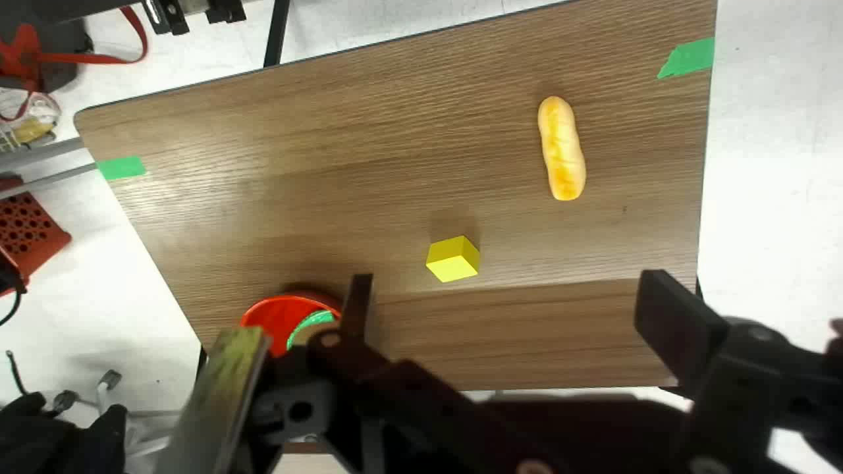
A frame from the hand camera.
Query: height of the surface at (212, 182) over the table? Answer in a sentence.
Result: Its height is 0.000 meters.
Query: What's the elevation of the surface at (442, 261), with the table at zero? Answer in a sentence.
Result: Its height is 0.039 meters.
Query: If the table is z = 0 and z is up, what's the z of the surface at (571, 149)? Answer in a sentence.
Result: Its height is 0.020 meters.
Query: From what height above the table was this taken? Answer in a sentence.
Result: The camera is at 0.442 meters.
